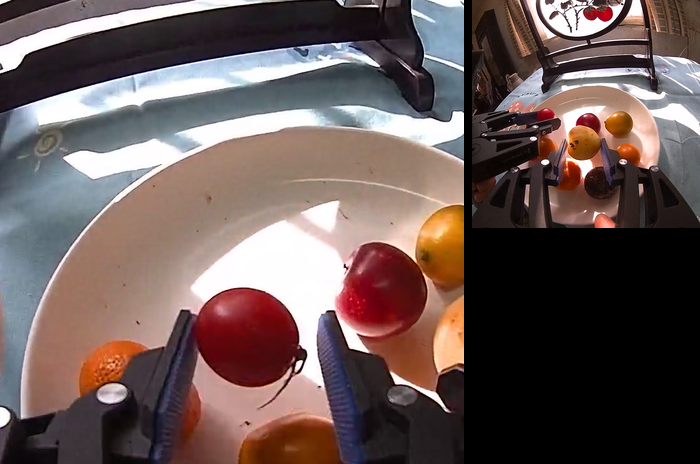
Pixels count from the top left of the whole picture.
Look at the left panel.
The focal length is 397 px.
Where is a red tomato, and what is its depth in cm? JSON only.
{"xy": [246, 337], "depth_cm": 10.3}
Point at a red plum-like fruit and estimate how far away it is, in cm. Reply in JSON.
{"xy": [380, 290], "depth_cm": 14.6}
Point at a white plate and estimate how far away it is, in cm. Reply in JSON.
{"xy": [152, 222], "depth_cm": 19.0}
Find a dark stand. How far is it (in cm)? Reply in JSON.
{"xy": [185, 23], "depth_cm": 26.3}
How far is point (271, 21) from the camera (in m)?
0.278
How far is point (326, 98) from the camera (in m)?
0.282
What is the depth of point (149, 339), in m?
0.165
